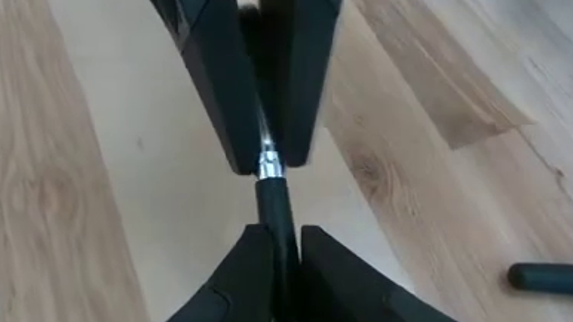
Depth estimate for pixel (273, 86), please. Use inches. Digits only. 4.6
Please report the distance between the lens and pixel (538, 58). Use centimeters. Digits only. 23.1
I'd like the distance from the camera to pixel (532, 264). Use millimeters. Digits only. 173
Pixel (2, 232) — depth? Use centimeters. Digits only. 15.9
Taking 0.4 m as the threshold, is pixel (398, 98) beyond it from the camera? Nope.
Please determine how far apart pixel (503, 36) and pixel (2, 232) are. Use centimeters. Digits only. 23.0
